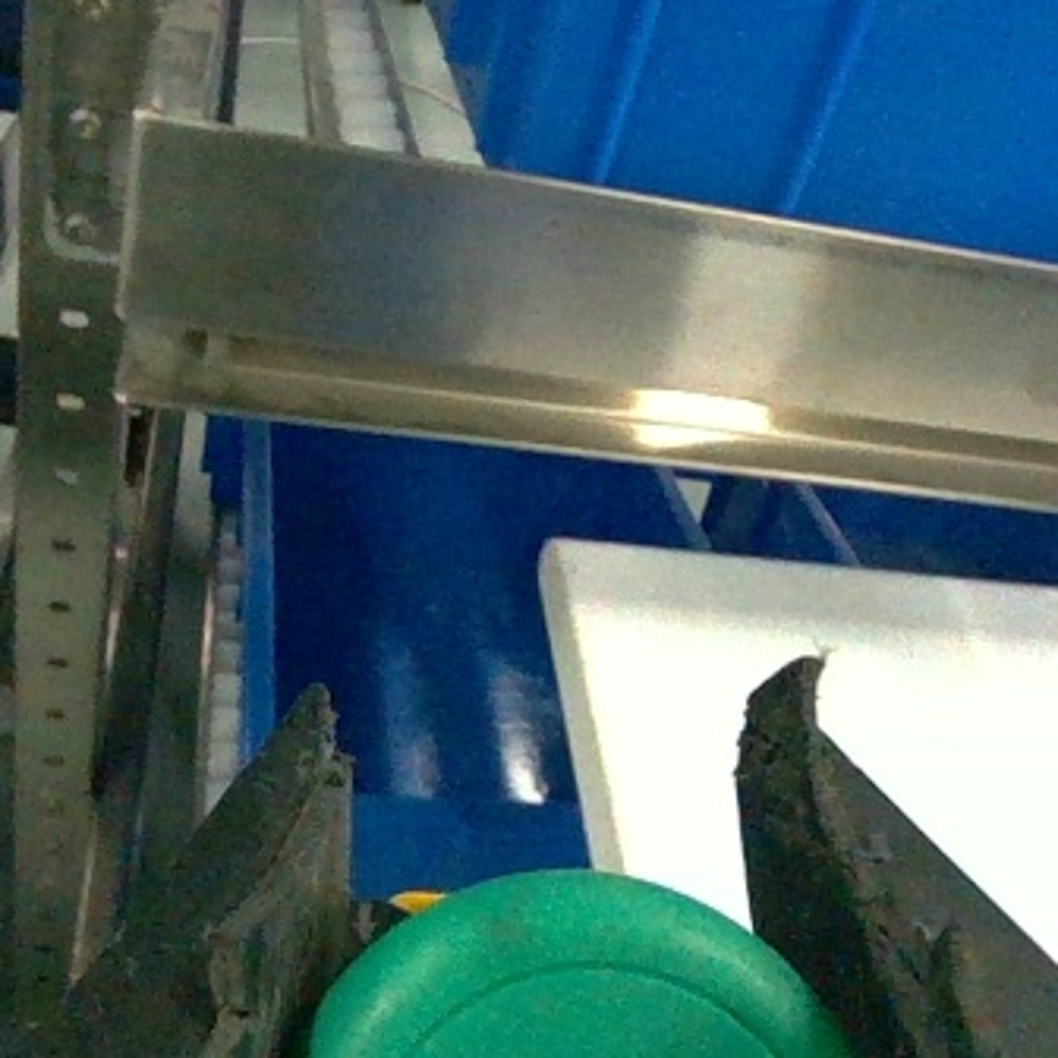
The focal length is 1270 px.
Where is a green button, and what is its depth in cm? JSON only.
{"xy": [574, 1046], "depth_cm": 7.2}
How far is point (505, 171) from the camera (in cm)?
38.5
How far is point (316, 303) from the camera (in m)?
0.404
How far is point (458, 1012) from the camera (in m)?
0.073
